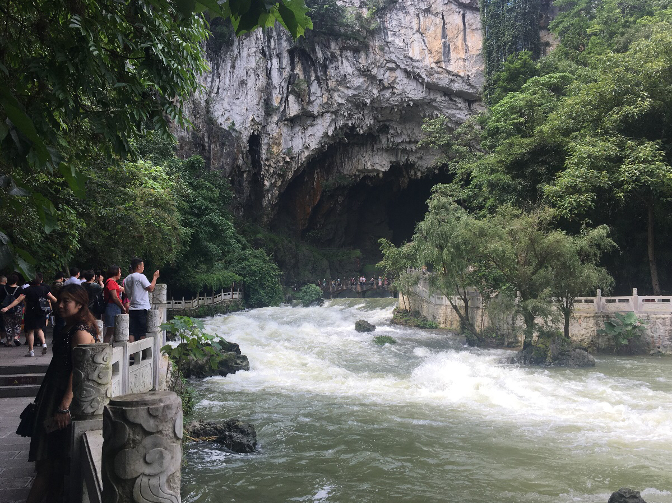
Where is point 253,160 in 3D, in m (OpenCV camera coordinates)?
(-5.49, -6.01, 31.48)

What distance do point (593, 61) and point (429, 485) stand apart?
22.2m

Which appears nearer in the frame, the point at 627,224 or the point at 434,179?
the point at 627,224

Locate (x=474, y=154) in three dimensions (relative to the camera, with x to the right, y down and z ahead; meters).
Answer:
(7.23, -5.06, 24.79)

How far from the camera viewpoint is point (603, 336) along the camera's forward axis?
15.3 m

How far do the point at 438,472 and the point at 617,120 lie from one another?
15094 mm

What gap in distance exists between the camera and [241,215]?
32701 millimetres

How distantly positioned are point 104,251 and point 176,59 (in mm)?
10286

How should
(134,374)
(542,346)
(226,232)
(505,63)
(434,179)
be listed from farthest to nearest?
(434,179) > (505,63) > (226,232) > (542,346) > (134,374)

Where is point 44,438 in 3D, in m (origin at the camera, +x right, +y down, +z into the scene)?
(-1.79, 1.15, 2.92)

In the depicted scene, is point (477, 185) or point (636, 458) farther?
point (477, 185)

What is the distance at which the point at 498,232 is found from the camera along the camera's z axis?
14.7m

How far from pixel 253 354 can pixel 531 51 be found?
23143 mm

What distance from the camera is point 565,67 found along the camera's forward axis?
23.2 meters

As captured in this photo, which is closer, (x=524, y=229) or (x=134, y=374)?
(x=134, y=374)

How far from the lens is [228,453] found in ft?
22.3

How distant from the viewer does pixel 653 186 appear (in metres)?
15.2

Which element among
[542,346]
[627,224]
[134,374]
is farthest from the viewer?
[627,224]

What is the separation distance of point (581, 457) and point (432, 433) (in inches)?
84.8

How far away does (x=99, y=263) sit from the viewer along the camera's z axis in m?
13.8

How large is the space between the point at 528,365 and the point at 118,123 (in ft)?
42.1

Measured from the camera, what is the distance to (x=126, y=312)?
253 inches

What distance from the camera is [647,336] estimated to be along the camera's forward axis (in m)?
15.0
